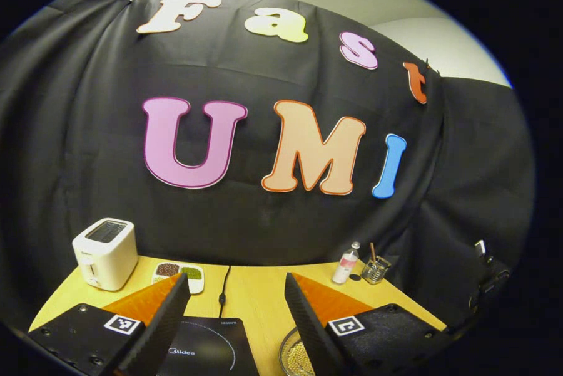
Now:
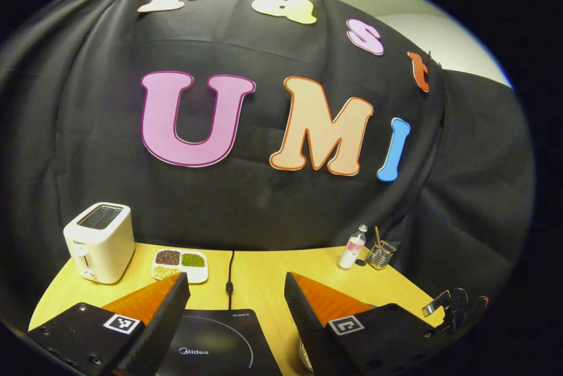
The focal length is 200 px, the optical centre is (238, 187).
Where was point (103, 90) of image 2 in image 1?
[108, 114]
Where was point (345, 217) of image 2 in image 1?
[340, 233]
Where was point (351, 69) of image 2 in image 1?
[343, 87]
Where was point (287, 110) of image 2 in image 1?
[278, 134]
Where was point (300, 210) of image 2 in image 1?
[294, 228]
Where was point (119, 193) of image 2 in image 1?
[124, 210]
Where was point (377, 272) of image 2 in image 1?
[372, 286]
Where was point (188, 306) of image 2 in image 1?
[186, 311]
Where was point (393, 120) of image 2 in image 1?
[388, 136]
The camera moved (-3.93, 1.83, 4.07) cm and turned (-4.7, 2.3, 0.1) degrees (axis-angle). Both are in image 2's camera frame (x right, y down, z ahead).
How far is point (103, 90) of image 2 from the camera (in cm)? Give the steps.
Same point in image 1: (108, 114)
Lens distortion: too large to triangulate
Estimated depth: about 41.0 cm
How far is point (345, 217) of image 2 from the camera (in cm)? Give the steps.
Same point in image 1: (340, 233)
Lens distortion: too large to triangulate
Estimated depth: about 67.4 cm
